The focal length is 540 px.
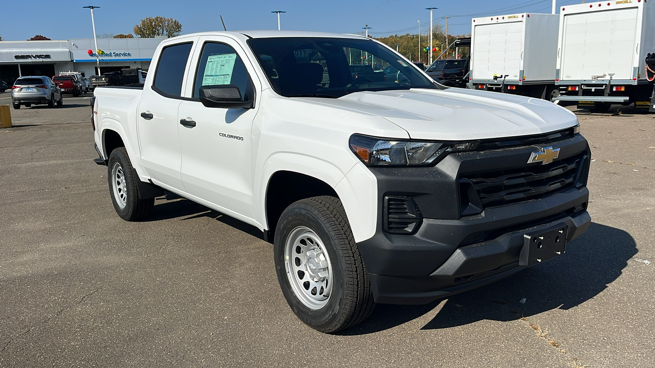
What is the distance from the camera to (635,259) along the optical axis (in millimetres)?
4543

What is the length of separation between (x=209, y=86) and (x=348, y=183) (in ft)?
4.66

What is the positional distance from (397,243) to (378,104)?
3.71ft

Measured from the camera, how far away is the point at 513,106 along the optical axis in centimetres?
354

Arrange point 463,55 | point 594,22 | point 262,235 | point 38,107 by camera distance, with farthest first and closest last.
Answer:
point 463,55 > point 38,107 > point 594,22 > point 262,235

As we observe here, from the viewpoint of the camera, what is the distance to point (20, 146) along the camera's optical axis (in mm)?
13133

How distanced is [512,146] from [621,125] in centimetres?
1297

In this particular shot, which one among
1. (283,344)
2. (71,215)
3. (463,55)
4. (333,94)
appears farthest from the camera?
(463,55)

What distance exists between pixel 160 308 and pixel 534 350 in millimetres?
2504

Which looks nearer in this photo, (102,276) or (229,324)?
(229,324)

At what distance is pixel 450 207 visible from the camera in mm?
2832

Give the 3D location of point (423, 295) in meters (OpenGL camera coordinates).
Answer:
(0.53, -0.61, -2.98)

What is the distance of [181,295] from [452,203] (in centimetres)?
227

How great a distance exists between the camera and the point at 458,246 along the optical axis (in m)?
2.87

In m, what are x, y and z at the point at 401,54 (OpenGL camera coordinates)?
(0.75, 1.30, -5.49)

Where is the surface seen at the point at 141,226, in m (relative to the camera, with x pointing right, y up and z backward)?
(-2.04, -0.46, -5.96)

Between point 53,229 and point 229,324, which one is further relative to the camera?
point 53,229

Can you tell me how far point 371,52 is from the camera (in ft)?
15.8

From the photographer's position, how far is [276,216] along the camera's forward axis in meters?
3.93

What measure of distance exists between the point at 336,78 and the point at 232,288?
184 cm

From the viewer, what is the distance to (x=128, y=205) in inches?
233

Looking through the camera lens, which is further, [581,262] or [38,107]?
[38,107]

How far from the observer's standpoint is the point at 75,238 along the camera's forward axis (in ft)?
18.2
